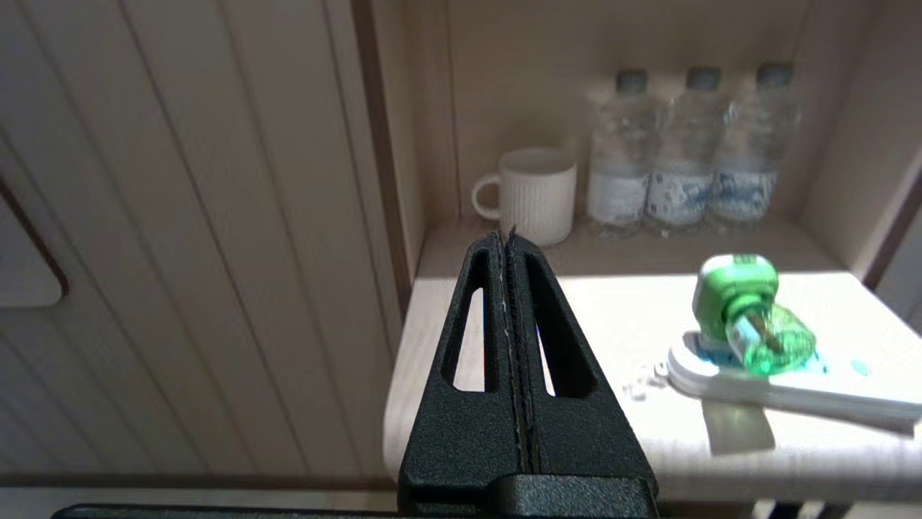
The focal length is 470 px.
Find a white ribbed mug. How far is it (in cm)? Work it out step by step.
Pixel: (536, 177)
Edges: (472, 190), (574, 199)
Size in pixels = sqrt((574 - 472)^2 + (199 - 190)^2) = 102 px
True size ≈ 12.1 cm
Depth = focal length * true size / size in pixels = 470 * 12.1 / 102 = 55.8 cm
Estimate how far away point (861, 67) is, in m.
0.468
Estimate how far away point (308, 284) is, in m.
0.777
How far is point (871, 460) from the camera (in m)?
0.329
